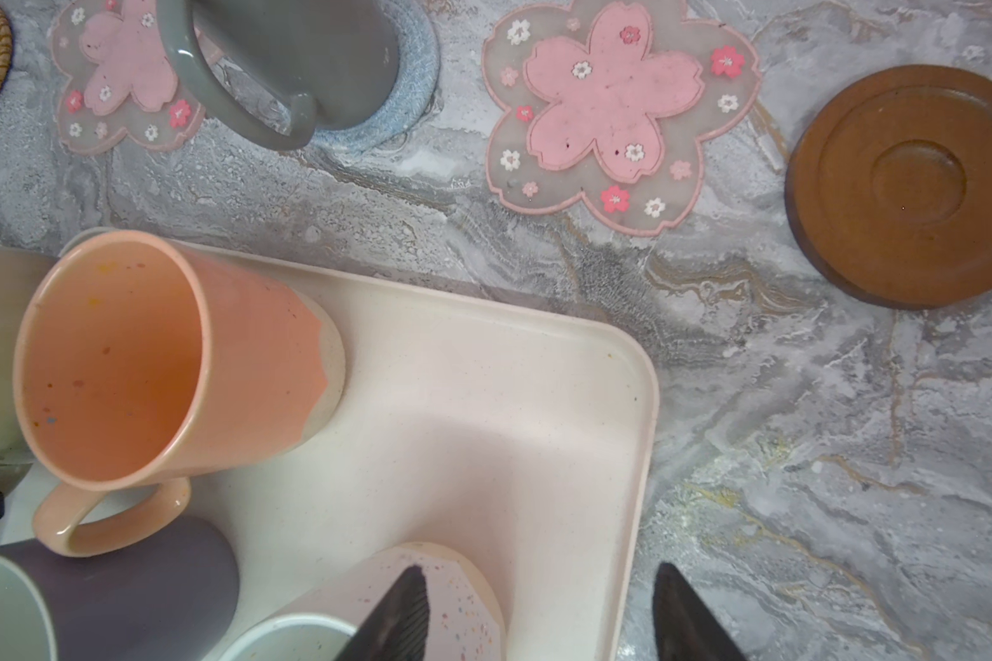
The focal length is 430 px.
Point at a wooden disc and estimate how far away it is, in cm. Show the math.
Pixel: (921, 171)
Opposite edges: (882, 71), (958, 299)
Apparent span = √((958 − 882)² + (299 − 71)²) = 240 px
Actual span ≈ 10.9 cm
Depth = focal length × actual span / apparent span = 430 × 10.9 / 240 = 19.5 cm
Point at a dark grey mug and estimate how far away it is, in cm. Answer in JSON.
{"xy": [302, 28], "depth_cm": 19.6}
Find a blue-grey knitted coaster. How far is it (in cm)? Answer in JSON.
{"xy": [400, 112], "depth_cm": 25.5}
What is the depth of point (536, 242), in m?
0.24
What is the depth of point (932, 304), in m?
0.19
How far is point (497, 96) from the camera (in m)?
0.25
